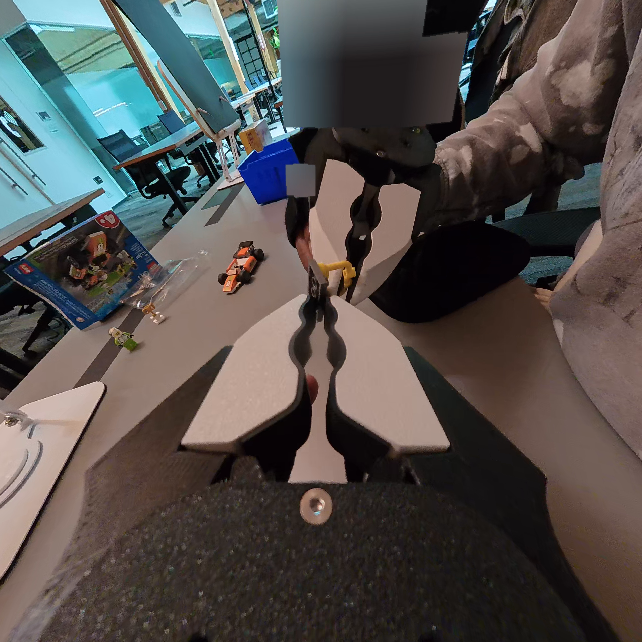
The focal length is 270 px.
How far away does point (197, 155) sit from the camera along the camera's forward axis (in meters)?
3.657

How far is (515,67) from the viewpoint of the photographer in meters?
0.636

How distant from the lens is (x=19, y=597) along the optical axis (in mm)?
219

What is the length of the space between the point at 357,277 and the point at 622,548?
206mm

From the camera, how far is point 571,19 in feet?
0.721

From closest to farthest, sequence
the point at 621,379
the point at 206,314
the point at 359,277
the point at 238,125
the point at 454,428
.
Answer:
the point at 454,428, the point at 359,277, the point at 621,379, the point at 206,314, the point at 238,125

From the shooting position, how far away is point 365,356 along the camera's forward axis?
91mm

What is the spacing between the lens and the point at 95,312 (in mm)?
503

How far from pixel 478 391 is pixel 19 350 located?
3212 millimetres

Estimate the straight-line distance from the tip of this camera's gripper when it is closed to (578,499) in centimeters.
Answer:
19.9

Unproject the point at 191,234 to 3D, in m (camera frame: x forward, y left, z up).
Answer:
(0.757, 0.365, 0.243)

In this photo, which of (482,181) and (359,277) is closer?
(359,277)

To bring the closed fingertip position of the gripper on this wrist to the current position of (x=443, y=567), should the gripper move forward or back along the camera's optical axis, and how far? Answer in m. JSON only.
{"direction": "back", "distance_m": 0.101}

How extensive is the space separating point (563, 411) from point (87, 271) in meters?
0.686

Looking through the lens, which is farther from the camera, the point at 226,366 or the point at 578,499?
the point at 578,499

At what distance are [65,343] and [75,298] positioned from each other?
0.094 meters

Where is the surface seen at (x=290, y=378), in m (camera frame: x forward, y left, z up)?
(0.081, 0.009, -0.017)

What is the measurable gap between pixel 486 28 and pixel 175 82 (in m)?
0.934

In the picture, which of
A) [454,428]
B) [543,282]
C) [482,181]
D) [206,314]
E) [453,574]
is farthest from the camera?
[206,314]

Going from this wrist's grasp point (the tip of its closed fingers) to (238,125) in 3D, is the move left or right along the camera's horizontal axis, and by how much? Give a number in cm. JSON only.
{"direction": "left", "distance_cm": 31.5}

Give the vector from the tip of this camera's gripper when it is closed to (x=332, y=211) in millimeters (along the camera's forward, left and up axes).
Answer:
(11, -8, 53)

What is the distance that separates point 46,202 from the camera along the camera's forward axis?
13.442ft

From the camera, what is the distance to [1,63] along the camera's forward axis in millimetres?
3841

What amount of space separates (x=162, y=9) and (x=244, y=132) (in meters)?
0.473

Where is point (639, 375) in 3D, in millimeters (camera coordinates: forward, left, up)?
(169, -200, -34)

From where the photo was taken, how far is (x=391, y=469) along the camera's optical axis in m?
0.058

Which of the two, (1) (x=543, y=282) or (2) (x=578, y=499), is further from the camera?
(1) (x=543, y=282)
